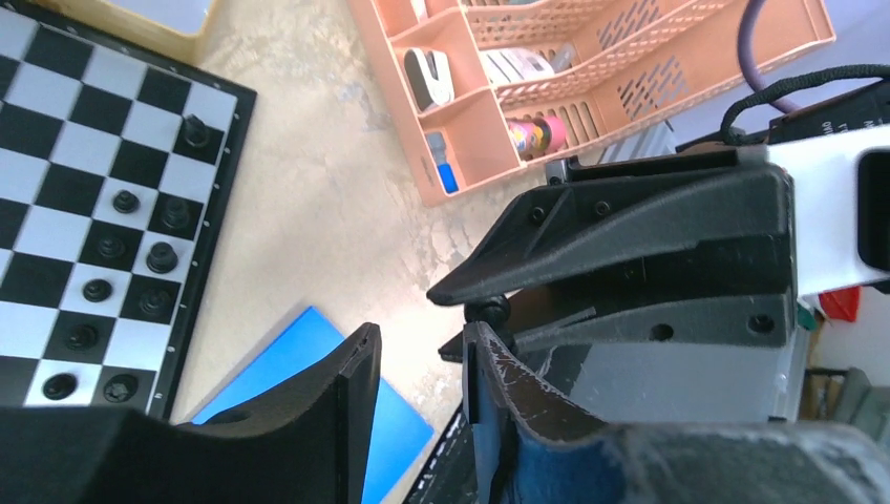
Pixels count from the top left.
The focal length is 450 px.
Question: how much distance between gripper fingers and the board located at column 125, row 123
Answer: 31.7 centimeters.

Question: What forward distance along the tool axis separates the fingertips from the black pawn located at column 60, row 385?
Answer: 4.8 centimeters.

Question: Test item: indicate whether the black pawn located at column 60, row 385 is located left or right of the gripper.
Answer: Left.

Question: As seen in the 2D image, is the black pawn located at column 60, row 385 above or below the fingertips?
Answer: Below.

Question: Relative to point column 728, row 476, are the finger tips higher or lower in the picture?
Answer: Higher.

